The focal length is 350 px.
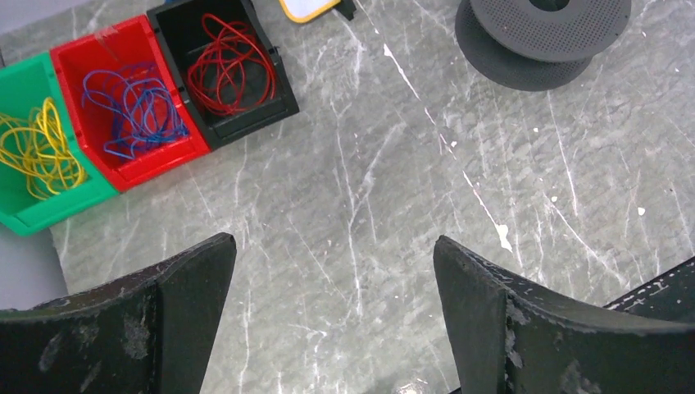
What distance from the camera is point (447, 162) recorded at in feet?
1.501

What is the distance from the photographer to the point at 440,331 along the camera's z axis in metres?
0.407

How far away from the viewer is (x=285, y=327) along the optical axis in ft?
1.351

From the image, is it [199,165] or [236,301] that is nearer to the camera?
[236,301]

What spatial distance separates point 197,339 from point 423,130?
1.344ft

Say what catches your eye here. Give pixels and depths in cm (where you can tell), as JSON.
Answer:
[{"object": "red bin", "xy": [156, 160], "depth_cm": 42.2}, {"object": "black bin", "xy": [250, 123], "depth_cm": 44.1}, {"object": "red wire", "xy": [229, 74]}]

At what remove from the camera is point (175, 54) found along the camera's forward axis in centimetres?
43.5

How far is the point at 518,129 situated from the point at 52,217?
59.1 centimetres

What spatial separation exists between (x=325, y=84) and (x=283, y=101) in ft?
0.266

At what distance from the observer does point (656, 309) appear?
40.7 centimetres

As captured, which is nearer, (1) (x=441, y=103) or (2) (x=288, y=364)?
(2) (x=288, y=364)

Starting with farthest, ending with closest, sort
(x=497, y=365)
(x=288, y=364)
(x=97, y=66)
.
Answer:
(x=97, y=66)
(x=288, y=364)
(x=497, y=365)

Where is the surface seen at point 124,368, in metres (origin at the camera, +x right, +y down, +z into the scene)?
(-0.048, 0.037, 0.076)

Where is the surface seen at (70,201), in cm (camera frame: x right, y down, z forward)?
(-32.6, 0.3, 41.4)

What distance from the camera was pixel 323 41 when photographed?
506mm

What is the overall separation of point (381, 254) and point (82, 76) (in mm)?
434

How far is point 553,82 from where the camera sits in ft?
1.565

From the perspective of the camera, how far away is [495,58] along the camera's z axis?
47.5cm
